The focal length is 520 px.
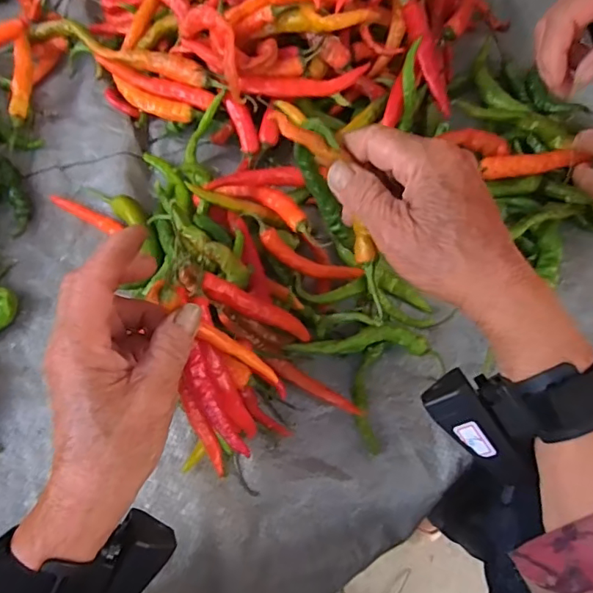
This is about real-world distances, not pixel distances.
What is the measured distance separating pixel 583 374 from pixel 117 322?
24.4 cm

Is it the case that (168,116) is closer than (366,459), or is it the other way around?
(366,459)

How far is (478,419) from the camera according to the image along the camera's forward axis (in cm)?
29.5

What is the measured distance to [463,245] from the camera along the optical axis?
0.874 ft

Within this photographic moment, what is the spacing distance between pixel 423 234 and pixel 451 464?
168 mm

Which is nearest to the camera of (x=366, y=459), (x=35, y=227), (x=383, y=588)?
(x=366, y=459)

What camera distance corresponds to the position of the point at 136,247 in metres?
0.27

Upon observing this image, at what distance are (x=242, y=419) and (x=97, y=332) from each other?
0.12 meters

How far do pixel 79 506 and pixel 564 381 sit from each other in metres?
0.24

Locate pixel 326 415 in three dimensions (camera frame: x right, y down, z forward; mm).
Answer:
(20, 90, 374)

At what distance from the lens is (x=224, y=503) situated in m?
0.33

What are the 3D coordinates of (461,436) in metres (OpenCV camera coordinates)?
(0.095, 0.085, 0.302)

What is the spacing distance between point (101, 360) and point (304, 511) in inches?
6.98

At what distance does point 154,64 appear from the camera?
45.6cm

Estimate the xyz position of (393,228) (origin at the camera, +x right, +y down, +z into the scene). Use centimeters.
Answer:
(4.9, -3.3, 28.1)

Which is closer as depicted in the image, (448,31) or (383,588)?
(448,31)

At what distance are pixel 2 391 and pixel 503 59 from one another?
1.720 feet

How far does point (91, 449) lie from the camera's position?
0.23 meters

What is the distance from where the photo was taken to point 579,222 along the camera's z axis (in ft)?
1.48

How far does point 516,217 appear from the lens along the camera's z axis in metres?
0.43

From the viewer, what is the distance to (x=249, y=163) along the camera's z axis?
0.45 meters

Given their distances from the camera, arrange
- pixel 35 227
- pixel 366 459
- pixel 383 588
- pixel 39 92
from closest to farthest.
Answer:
pixel 366 459, pixel 35 227, pixel 39 92, pixel 383 588
